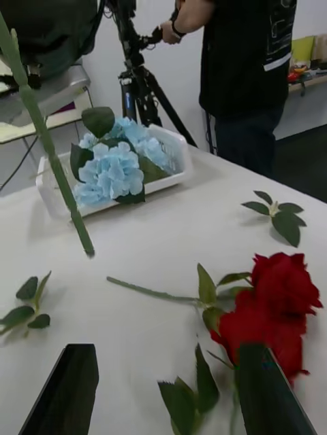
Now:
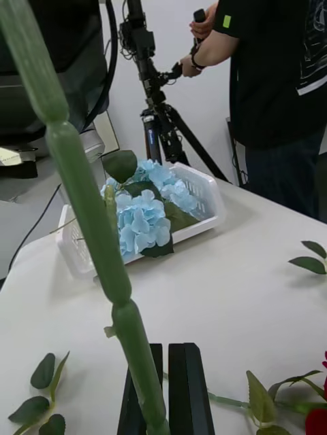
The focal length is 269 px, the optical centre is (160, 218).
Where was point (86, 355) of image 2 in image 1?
[65, 277]
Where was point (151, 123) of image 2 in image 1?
[129, 86]
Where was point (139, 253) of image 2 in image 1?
[114, 199]
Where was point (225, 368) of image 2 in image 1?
[183, 280]
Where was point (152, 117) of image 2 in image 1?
[130, 81]
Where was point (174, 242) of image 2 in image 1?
[146, 192]
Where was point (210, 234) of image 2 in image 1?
[179, 188]
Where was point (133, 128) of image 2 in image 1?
[110, 94]
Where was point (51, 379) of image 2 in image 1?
[35, 294]
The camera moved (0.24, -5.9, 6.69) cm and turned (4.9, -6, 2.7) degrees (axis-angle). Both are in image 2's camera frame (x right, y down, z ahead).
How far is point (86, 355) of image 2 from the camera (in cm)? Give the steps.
Same point in image 1: (65, 277)
Lens distortion: small
Without the rotation = (65, 277) rotated by (-4.9, 6, -2.7) degrees = (97, 303)
Parallax in y = 303 − 355 = -52 px
Pixels from centre = 303 − 218 = 85 px
Depth = (focal length × move down − pixels from centre × move ahead) / parallax = (269 × (-5.9) − 85 × 6.69) / (-52) = (-1587.1 − 568.65) / (-52) = -2155.75 / (-52) = 41.5 cm
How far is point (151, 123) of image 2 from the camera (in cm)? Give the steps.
Same point in image 1: (129, 86)
Lens distortion: small
Without the rotation = (129, 86) rotated by (-4.9, 6, -2.7) degrees = (153, 115)
Parallax in y = 115 − 123 = -8 px, too small to triangulate
Depth by eye ≈ 102.2 cm
